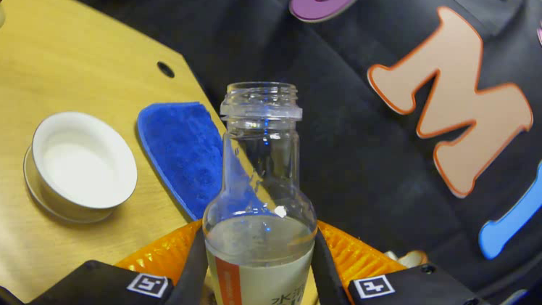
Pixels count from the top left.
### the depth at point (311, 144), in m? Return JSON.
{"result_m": 0.457}

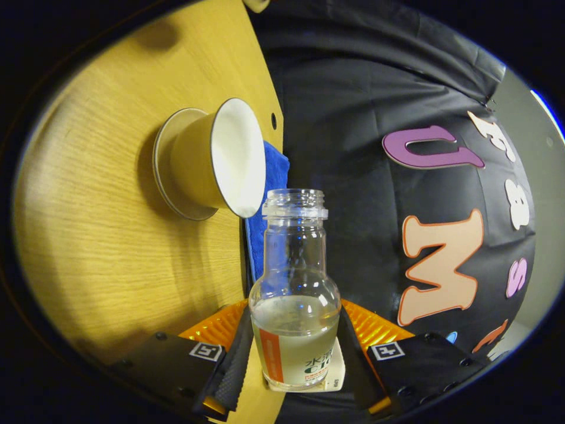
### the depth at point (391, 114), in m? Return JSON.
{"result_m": 0.442}

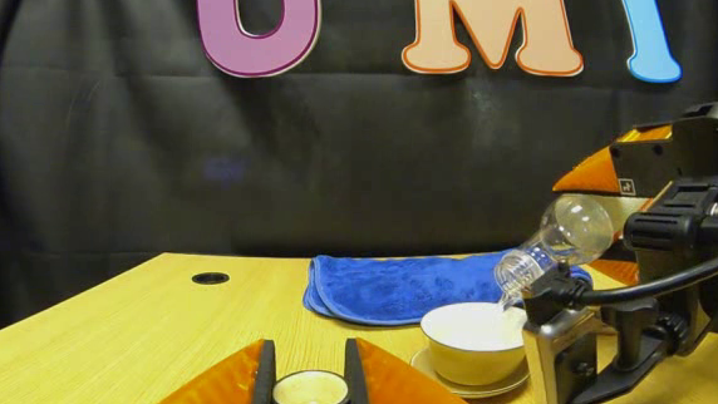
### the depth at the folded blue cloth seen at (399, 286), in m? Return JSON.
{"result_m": 0.432}

